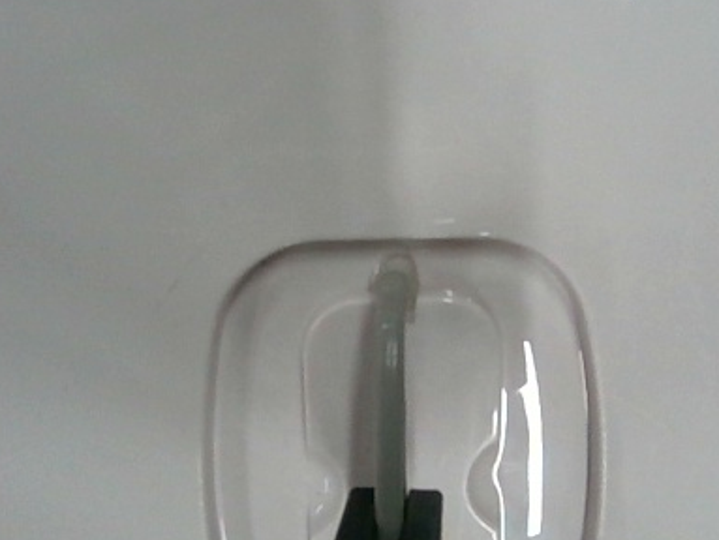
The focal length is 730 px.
What's the length of the vector from the thin upright bar at x=389, y=370 to the surface at x=603, y=220? Report lengths in inches.
2.5
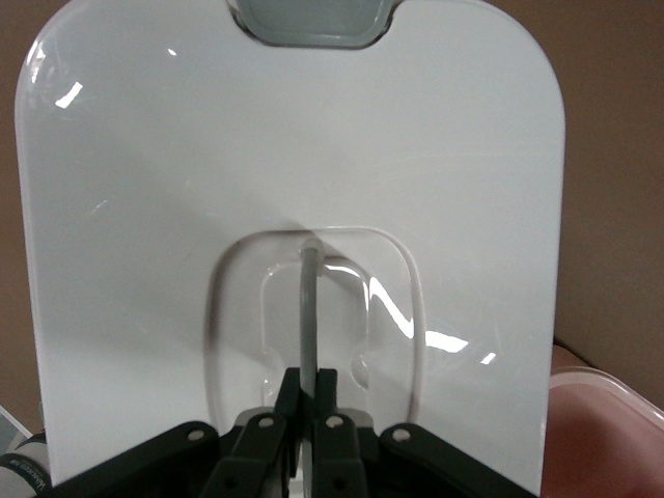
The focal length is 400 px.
What's the length of the vector from the lid at x=156, y=167 to the surface at x=144, y=409? Report lengths in inches.
4.2
